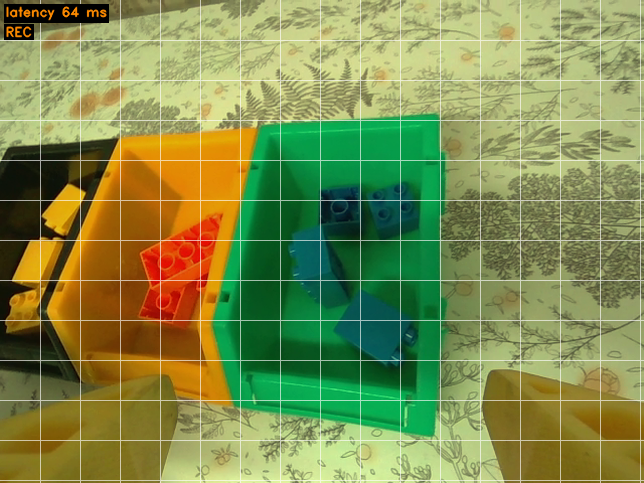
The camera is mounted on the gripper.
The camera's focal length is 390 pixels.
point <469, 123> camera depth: 32.2 cm.
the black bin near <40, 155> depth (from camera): 32.9 cm.
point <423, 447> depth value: 23.5 cm.
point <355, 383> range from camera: 21.9 cm.
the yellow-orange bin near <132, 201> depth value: 30.6 cm.
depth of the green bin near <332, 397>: 22.1 cm.
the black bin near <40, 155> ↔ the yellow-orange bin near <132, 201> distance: 10.2 cm.
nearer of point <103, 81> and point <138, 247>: Point <138, 247>.
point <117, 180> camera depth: 29.2 cm.
